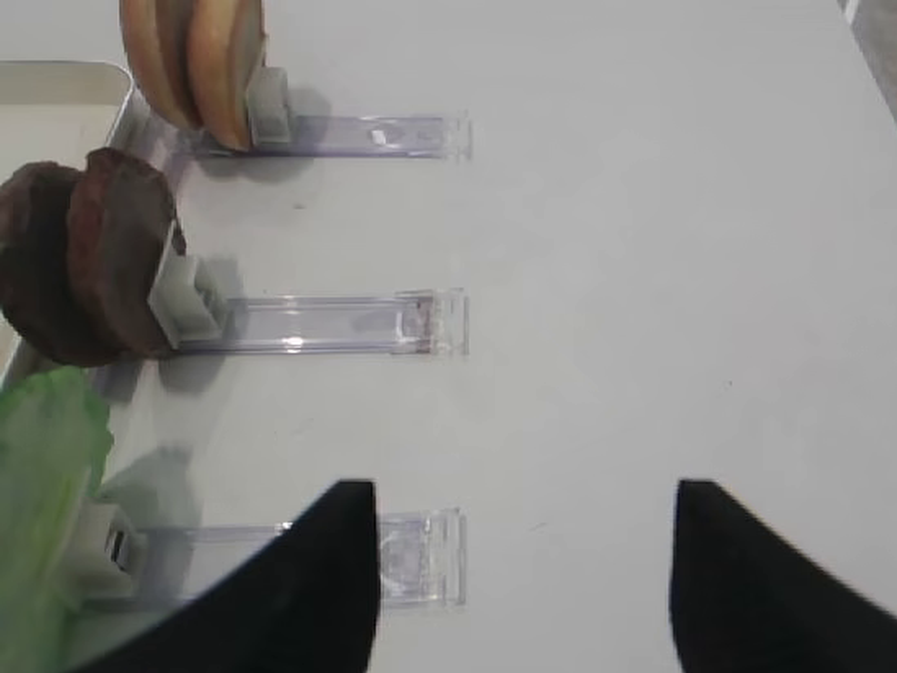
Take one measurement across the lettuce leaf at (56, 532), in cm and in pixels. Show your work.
Actual size: about 11.0 cm
Edges: (56, 369), (56, 670)
Size in the image = 670 - 369 = 301 px
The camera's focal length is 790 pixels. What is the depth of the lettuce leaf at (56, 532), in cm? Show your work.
Distance = focal length * actual size / size in the image = 790 * 11.0 / 301 = 28.9 cm
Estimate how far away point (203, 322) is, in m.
0.383
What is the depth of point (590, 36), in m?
0.568
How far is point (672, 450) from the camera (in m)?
0.365
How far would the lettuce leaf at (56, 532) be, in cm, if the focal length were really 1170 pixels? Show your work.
Distance = focal length * actual size / size in the image = 1170 * 11.0 / 301 = 42.8 cm
